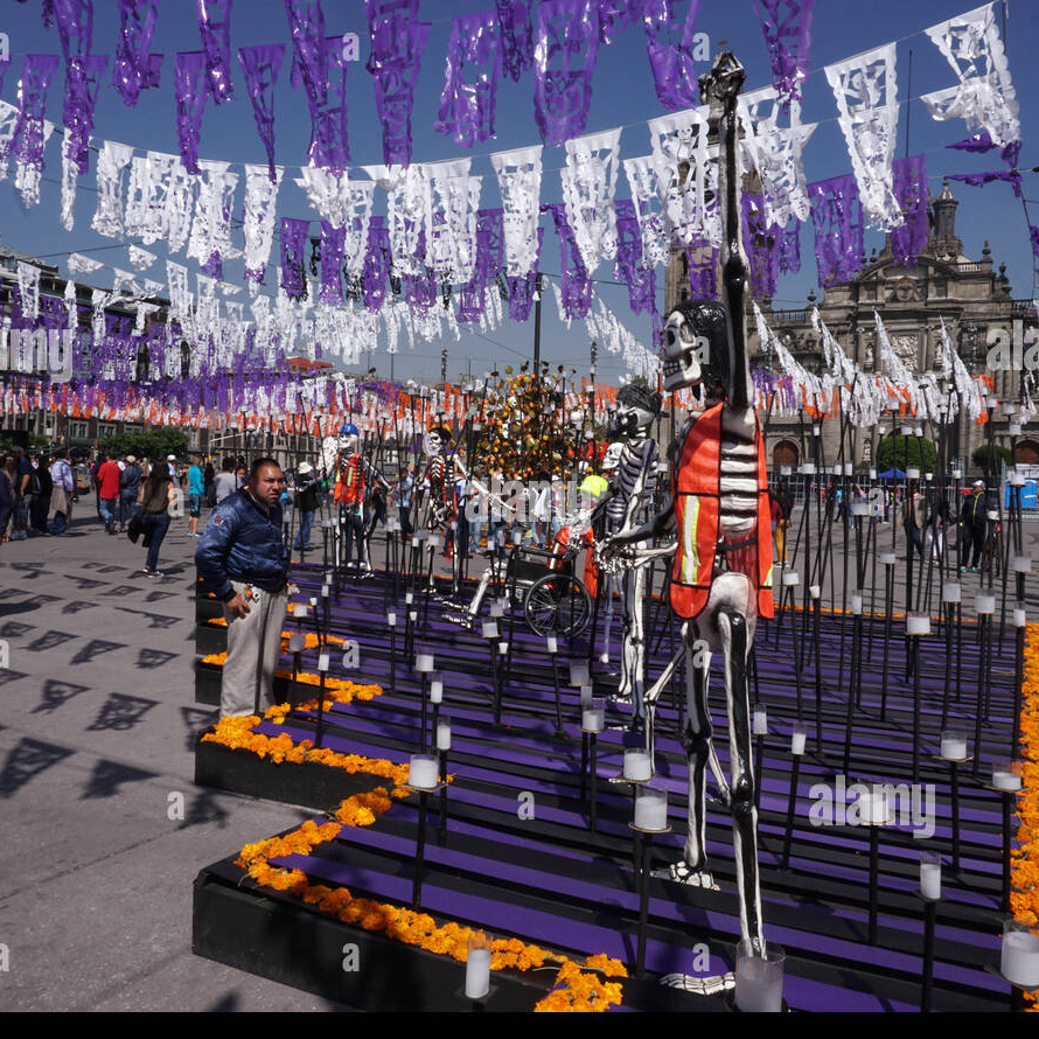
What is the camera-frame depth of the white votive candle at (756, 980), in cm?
248.6
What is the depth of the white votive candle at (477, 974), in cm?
280.1
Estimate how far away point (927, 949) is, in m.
2.691
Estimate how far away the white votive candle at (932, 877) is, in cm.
249.8
